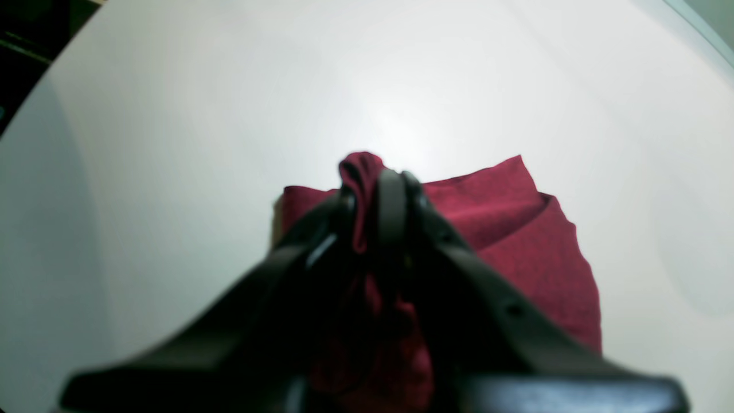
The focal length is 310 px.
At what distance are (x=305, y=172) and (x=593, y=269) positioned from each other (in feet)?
0.868

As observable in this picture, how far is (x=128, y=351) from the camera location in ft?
0.575

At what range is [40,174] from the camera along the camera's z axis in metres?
0.190

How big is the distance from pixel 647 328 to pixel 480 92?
26.2cm

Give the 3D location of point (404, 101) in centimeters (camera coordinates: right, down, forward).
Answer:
(2.8, -9.6, 27.7)

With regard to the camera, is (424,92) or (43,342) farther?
(424,92)

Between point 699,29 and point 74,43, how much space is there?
76.8 centimetres

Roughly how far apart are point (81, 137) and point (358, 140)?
0.618 ft

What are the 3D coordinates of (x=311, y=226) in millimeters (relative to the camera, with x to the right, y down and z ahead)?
(-18, 5, 91)

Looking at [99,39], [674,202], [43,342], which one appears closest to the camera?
[43,342]

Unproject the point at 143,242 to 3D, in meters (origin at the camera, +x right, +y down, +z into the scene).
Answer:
(-0.144, 0.020, 0.193)

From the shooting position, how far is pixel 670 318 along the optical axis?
0.285 metres

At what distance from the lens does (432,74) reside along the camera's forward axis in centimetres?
29.5

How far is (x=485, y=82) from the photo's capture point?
308 mm

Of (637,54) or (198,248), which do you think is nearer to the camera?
(198,248)

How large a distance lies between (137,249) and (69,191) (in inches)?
2.24

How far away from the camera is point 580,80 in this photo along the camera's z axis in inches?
13.65

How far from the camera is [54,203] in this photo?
187mm

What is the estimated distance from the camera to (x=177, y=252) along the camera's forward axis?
196 millimetres

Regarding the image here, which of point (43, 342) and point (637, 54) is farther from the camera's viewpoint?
point (637, 54)

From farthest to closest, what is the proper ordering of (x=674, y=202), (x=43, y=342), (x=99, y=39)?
(x=674, y=202) > (x=99, y=39) > (x=43, y=342)

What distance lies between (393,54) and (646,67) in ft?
1.128

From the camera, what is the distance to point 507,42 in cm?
33.6
